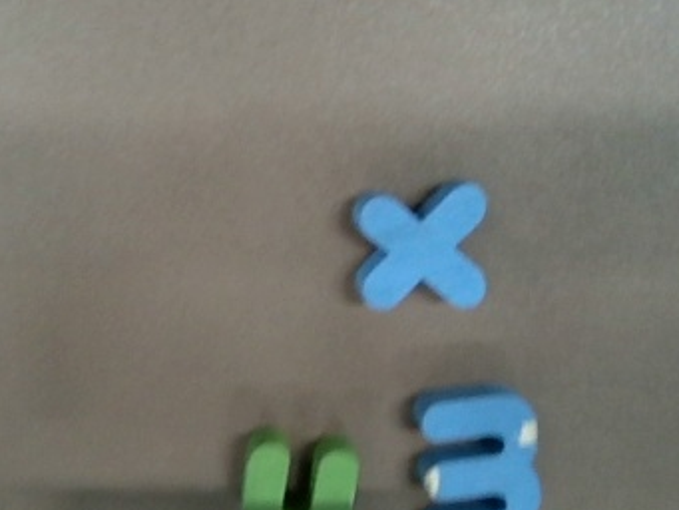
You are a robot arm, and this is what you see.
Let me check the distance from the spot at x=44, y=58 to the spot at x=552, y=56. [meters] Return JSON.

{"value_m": 0.10}

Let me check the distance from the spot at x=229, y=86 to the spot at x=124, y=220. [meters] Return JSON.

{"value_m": 0.03}

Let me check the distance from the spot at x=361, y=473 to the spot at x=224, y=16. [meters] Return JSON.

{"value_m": 0.10}

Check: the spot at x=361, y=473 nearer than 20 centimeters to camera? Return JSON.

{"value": true}

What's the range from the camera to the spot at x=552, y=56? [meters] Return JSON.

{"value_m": 0.15}

